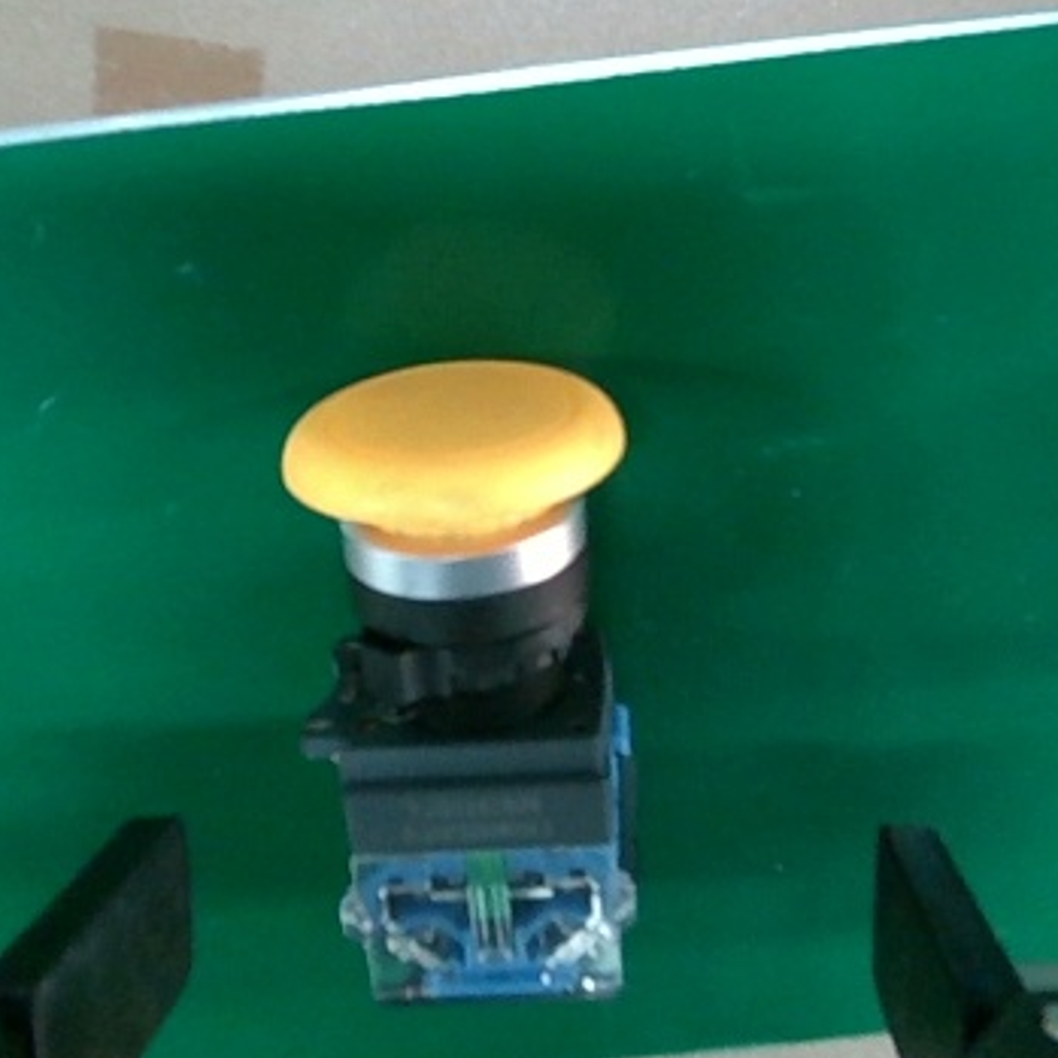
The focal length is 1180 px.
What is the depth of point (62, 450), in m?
0.152
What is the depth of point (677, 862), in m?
0.171
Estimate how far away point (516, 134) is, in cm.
14.1
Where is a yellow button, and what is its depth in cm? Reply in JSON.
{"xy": [441, 453], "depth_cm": 13.5}
